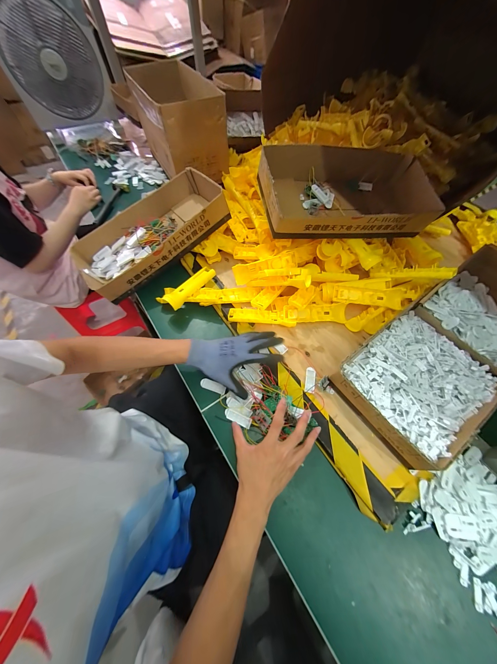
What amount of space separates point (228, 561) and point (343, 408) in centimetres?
30.9

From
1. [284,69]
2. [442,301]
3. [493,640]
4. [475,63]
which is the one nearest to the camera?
[493,640]

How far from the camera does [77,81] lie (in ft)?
3.06

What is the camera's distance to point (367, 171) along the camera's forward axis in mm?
591

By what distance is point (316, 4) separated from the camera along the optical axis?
1.734 ft

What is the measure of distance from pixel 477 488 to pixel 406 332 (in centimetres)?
28.9

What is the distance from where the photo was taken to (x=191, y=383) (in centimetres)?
47.6

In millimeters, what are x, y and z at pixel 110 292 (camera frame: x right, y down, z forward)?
(-346, -98, 540)

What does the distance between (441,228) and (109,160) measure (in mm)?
1313

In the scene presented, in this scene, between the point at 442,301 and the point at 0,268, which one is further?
the point at 0,268

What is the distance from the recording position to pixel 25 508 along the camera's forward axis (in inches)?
7.52

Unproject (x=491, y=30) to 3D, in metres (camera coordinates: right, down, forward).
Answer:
(0.842, -1.044, 0.747)

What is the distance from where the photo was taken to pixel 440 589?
1.063 feet

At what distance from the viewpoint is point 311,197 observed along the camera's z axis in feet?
1.91

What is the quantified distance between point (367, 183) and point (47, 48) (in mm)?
1332

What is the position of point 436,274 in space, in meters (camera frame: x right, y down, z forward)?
(0.404, -0.123, 0.464)

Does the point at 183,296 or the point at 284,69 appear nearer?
the point at 183,296

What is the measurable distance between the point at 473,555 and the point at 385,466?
0.16 meters

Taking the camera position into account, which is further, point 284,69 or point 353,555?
point 284,69

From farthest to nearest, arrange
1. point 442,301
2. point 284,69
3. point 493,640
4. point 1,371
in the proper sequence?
point 284,69 → point 442,301 → point 493,640 → point 1,371

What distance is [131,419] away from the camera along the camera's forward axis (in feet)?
1.71

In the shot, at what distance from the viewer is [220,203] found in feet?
1.86

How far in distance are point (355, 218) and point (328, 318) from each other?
230 millimetres
